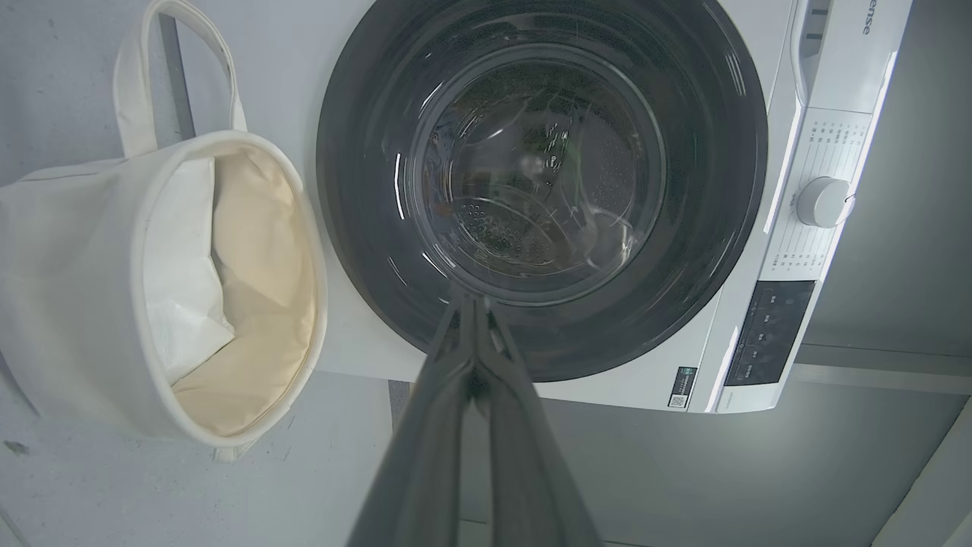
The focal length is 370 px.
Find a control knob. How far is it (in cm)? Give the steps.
Position in the image: (823, 200)
Edges: (797, 197), (851, 206)
Span in the image = √((851 − 797)² + (206 − 197)²) = 55 px
Real span ≈ 6.6 cm
Distance from the camera = focal length × real span / span in the image = 370 × 6.6 / 55 = 44.4 cm
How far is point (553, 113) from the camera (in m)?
0.471
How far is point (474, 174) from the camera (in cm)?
50.8
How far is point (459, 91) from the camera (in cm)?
46.4
